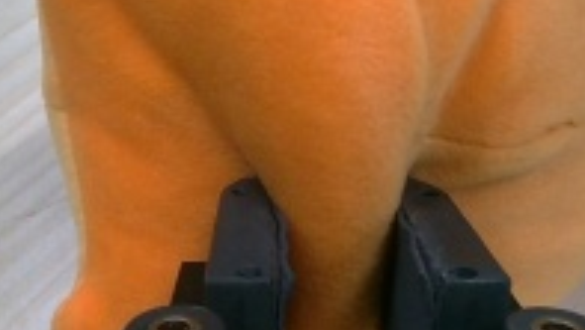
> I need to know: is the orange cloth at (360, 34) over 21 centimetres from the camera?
No.
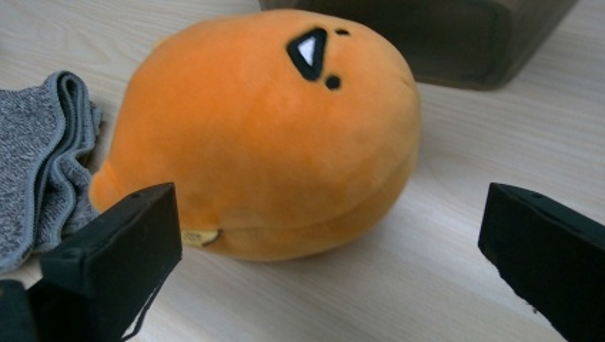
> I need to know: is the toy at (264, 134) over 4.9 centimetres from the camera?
Yes.
